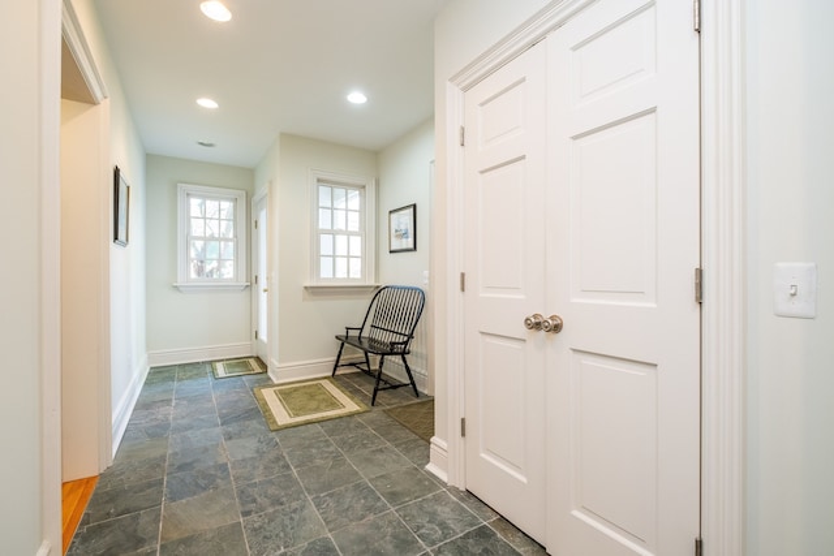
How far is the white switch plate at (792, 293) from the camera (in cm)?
88.0
